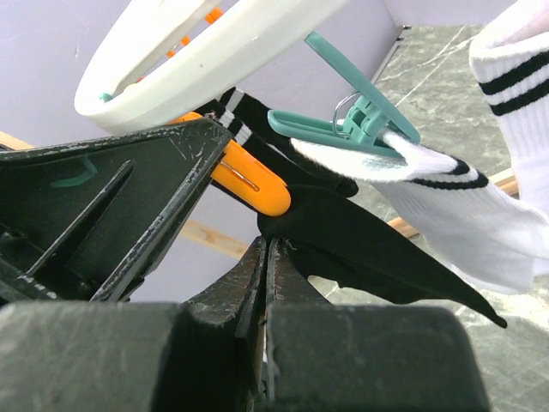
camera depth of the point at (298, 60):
627 millimetres
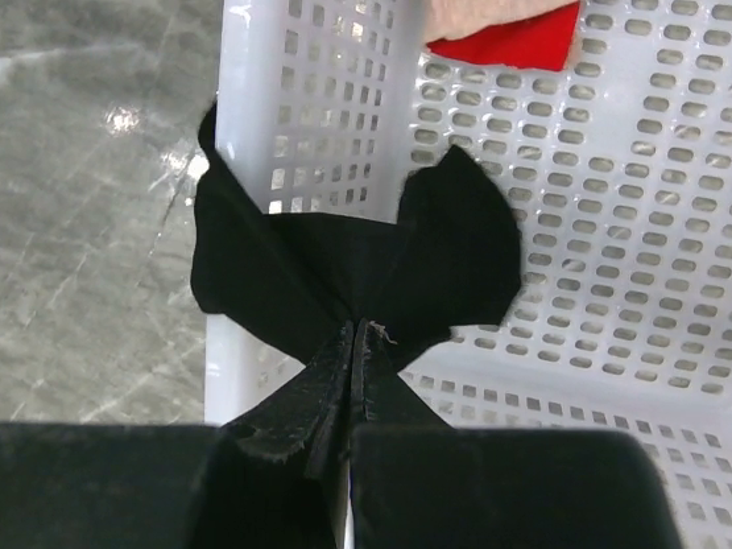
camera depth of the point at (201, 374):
301 millimetres
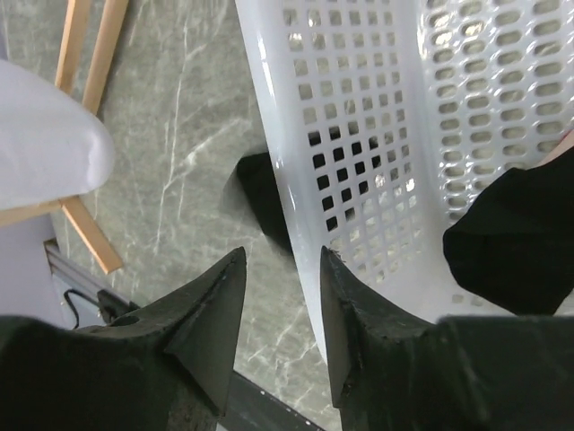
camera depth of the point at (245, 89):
288 millimetres
